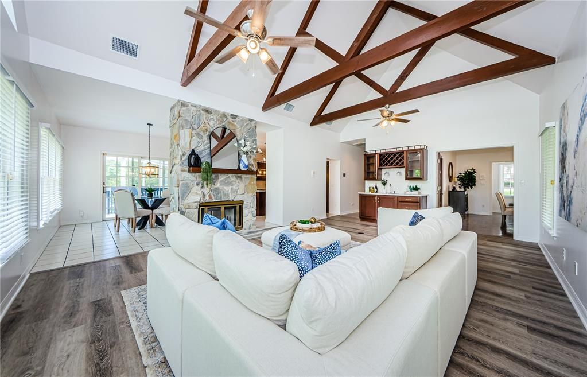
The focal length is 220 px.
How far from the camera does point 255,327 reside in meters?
0.87

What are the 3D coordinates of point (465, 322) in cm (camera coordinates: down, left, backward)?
(114, -146, -187)

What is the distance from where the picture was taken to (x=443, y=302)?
4.15 ft

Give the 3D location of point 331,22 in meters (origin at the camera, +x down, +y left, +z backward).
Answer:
(-3.15, -0.72, -4.18)

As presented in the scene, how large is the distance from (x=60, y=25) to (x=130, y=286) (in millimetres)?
3345

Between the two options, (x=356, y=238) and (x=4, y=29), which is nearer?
(x=4, y=29)

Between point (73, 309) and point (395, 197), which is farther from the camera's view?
point (395, 197)

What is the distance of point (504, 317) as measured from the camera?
75.7 inches

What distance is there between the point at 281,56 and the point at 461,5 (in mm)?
2870

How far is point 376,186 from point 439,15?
4.21m

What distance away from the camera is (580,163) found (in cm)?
194

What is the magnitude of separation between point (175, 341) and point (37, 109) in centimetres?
396

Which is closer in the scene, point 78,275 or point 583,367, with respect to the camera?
point 583,367

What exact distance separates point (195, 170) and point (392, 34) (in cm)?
515

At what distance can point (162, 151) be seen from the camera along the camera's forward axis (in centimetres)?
711

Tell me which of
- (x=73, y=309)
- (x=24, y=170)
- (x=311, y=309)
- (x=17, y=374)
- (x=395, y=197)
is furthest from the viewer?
(x=395, y=197)

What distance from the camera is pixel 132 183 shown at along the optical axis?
6.76m

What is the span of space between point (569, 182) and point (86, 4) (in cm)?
580

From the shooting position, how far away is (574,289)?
2148 mm

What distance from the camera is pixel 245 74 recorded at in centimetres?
435

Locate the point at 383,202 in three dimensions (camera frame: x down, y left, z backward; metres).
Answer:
(0.39, -2.52, -6.18)

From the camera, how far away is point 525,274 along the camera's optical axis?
2770mm

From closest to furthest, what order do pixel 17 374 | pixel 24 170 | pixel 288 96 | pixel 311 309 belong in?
1. pixel 311 309
2. pixel 17 374
3. pixel 24 170
4. pixel 288 96
